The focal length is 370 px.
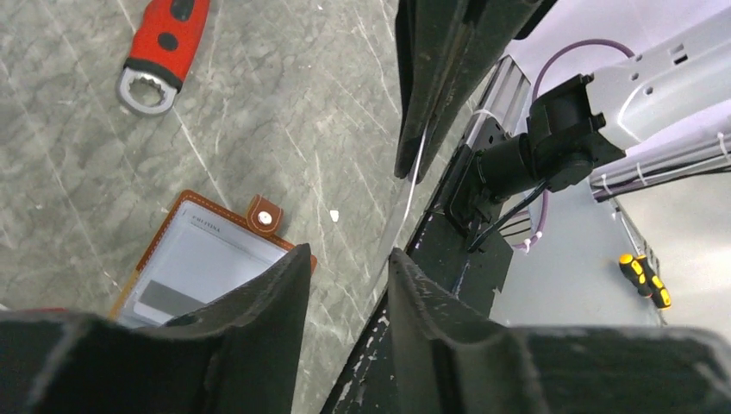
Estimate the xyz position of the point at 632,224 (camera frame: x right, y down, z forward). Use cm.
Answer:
(55.6, 3.2, 76.5)

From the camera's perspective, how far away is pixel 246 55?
0.299 meters

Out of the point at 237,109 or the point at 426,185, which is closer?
the point at 237,109

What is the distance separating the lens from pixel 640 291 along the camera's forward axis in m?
0.666

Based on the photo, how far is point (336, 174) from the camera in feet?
1.051

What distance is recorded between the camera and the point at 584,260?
56.8 centimetres

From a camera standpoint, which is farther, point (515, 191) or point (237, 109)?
point (515, 191)

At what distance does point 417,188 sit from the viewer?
38.0 cm

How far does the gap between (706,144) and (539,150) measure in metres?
0.412

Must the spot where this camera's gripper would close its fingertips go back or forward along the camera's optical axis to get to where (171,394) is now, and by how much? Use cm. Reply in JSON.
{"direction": "back", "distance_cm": 9.4}

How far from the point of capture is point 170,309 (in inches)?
7.96

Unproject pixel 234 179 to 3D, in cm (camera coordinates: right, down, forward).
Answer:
(-9.2, -2.1, 26.1)

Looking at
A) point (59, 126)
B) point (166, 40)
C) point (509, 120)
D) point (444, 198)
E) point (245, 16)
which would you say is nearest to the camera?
point (59, 126)

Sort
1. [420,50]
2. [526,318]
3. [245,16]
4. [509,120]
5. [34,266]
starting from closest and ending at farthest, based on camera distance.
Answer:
[420,50]
[34,266]
[245,16]
[526,318]
[509,120]

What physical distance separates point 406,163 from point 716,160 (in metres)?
0.657

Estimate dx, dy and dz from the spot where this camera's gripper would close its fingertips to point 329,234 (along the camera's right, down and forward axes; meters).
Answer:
(-0.022, 0.002, 0.148)

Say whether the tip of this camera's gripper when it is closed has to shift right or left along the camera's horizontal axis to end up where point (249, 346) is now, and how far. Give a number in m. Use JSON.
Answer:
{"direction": "left", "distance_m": 0.019}

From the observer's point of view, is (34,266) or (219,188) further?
(219,188)

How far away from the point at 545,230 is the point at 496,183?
0.154 m

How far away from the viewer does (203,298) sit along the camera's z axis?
0.701ft

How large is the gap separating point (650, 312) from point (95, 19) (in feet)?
2.893

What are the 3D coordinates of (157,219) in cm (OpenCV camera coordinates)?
(-12.5, 0.6, 22.4)

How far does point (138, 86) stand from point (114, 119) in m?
0.029

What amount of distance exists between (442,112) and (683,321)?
1.296 meters

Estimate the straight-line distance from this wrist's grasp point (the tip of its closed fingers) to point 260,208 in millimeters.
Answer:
114

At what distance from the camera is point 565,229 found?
21.99 inches

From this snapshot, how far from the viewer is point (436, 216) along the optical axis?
38.2 cm
